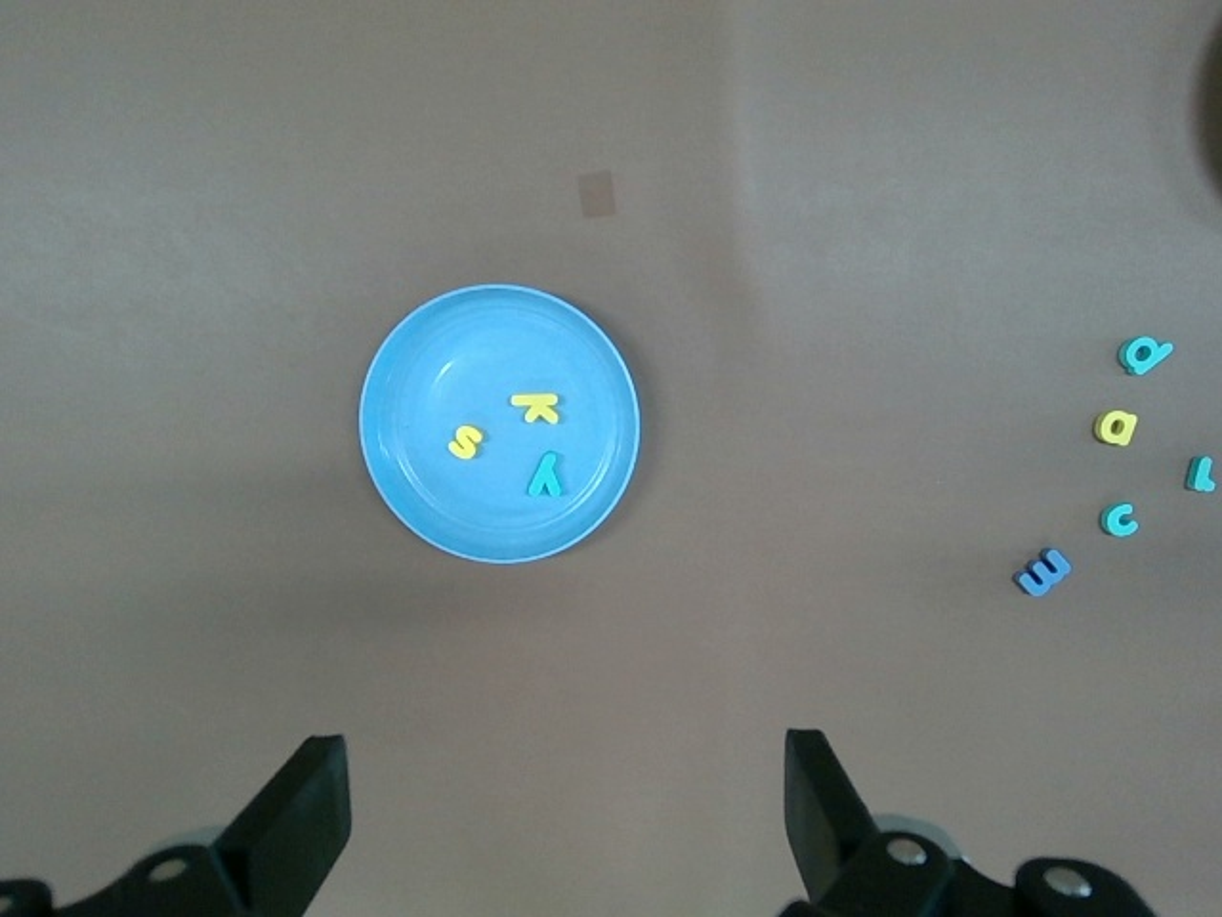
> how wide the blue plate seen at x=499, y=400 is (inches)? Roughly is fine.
8in.
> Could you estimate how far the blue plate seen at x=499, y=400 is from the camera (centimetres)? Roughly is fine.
54cm.
